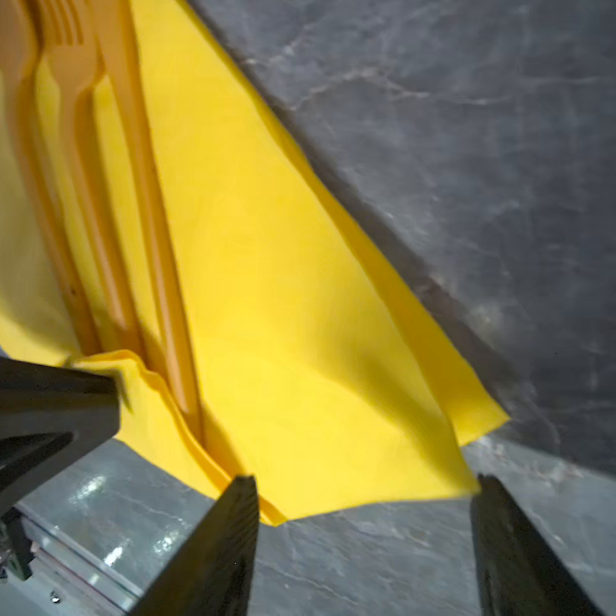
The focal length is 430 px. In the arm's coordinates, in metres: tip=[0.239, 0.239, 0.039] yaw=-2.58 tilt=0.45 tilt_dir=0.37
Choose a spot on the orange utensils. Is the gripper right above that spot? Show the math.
Orange utensils: pixel (79, 89)
Going straight down, the gripper lands at: (395, 428)
Gap right in the image ≈ -0.098 m
Gap up in the image ≈ 0.078 m
Image right, in the arm's axes = (cos(yaw), sin(yaw)) = (cos(-2.58), sin(-2.58)) = (-0.846, -0.533)
Image up, in the arm's axes = (-sin(yaw), cos(yaw)) = (0.533, -0.846)
Move = gap right × image right + gap up × image up = -0.098 × (-0.846, -0.533) + 0.078 × (0.533, -0.846) = (0.124, -0.014) m
Goal = tip + move = (0.239, 0.239) + (0.124, -0.014) = (0.363, 0.225) m
Length of the move = √(0.124² + (-0.014)²) = 0.125 m
Lined up (within 0.02 m)? 0.125 ≥ 0.02, so no
